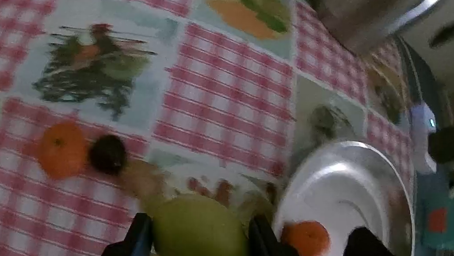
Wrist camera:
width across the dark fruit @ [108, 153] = 26 mm.
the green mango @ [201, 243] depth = 97 mm.
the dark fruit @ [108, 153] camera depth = 173 mm.
